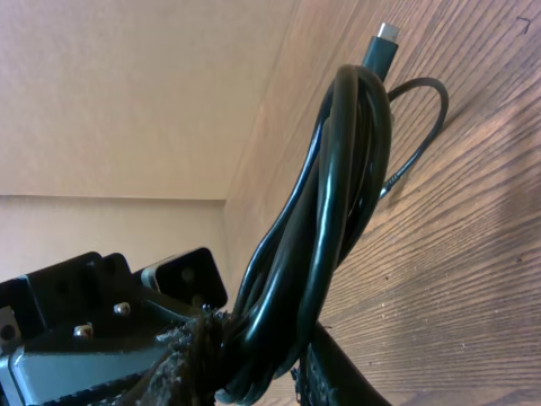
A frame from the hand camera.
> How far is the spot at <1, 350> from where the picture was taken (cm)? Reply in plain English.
Roughly 14.1 centimeters from the viewpoint.
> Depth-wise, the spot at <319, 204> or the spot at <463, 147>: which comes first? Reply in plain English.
The spot at <319, 204>.
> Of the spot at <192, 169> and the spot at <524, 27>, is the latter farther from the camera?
nope
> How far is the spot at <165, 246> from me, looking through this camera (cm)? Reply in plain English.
The spot at <165, 246> sits about 108.6 centimeters away.
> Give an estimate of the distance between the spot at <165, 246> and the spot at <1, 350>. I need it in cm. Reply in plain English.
Looks like 97.0 centimeters.
